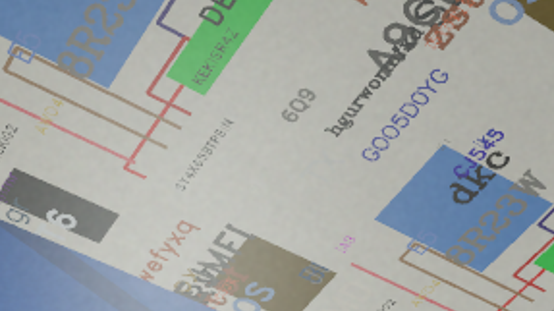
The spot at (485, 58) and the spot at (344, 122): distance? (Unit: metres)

roughly 0.029 m

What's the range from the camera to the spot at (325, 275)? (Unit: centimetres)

roughly 20.1 cm

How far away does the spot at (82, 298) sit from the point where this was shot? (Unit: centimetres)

roughly 20.8 cm

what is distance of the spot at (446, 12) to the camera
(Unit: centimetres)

roughly 16.1 cm

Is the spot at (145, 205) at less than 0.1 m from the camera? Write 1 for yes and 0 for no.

0

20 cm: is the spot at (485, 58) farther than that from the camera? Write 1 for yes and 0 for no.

0

